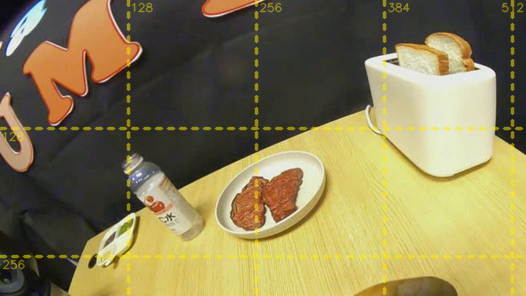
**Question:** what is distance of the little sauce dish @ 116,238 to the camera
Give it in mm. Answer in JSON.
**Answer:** {"result_mm": 602}

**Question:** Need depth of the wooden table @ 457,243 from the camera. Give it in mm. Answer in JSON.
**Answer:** {"result_mm": 204}

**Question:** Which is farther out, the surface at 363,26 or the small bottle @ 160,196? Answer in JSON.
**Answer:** {"result": "surface at 363,26"}

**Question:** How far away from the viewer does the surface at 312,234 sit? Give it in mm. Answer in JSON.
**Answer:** {"result_mm": 329}

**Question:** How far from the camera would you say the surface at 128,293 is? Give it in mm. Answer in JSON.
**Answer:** {"result_mm": 402}

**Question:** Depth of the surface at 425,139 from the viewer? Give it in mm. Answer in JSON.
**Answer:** {"result_mm": 273}

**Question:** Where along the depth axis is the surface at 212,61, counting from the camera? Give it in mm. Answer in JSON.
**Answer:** {"result_mm": 578}

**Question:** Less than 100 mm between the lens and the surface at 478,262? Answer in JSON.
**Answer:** {"result": false}

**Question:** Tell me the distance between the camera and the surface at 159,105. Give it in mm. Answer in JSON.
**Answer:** {"result_mm": 618}

